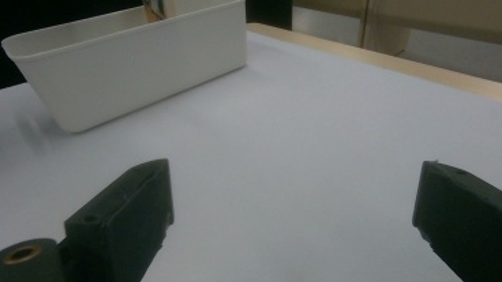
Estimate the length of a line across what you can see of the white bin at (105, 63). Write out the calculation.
True size ≈ 25.5 cm
Opposite edges: (31, 86), (244, 37)
Apparent size = √((244 − 31)² + (86 − 37)²) = 219 px
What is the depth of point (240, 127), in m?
0.327
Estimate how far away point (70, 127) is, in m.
0.326
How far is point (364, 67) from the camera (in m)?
0.422
